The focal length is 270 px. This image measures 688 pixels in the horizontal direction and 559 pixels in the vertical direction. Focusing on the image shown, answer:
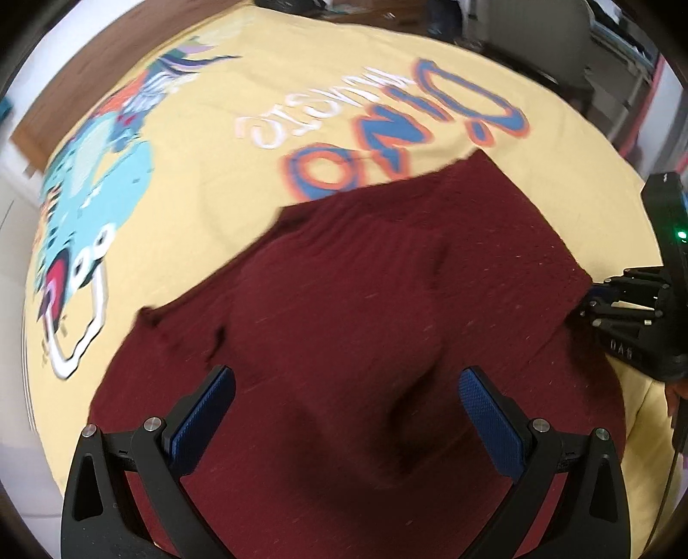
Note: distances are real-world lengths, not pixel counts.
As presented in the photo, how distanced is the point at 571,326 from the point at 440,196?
16.0 centimetres

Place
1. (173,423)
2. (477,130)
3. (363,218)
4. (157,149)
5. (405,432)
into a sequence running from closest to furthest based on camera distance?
1. (173,423)
2. (405,432)
3. (363,218)
4. (477,130)
5. (157,149)

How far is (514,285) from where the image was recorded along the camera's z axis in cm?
17.0

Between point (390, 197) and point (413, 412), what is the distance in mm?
165

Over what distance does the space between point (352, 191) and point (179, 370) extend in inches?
8.34

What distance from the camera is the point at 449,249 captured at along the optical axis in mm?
190

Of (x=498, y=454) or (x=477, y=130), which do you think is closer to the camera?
(x=498, y=454)

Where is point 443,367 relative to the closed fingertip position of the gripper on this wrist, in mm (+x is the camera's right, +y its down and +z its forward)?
(63, 16, 31)

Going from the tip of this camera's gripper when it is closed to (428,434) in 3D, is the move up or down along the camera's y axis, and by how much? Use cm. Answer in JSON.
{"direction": "down", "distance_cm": 5.9}

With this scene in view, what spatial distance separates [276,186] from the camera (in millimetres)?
250

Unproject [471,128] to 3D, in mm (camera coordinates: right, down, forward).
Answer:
(149, -196, 252)

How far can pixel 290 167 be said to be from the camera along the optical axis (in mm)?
258

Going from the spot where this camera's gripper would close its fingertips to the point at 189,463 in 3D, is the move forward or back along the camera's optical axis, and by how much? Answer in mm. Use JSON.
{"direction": "back", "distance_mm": 70}

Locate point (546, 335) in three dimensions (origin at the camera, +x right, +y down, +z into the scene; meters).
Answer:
(0.149, 0.034, 0.157)

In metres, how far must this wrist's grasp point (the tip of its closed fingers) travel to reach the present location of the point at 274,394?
0.074

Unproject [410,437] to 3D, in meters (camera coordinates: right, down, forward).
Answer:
(0.041, 0.096, 0.151)

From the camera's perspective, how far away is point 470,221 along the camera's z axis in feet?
0.638

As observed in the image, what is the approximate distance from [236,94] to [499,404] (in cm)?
56.3

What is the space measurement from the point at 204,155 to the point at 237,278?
0.233 meters

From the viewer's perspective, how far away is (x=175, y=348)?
19.2cm

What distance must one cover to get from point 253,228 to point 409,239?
0.468ft

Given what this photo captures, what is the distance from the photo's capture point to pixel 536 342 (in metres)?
0.157

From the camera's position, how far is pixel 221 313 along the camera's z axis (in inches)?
7.66

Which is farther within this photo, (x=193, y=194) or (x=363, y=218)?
(x=193, y=194)

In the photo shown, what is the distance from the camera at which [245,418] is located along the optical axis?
16.5 centimetres

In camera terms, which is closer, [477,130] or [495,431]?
[495,431]

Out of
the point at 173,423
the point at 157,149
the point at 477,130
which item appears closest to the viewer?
the point at 173,423
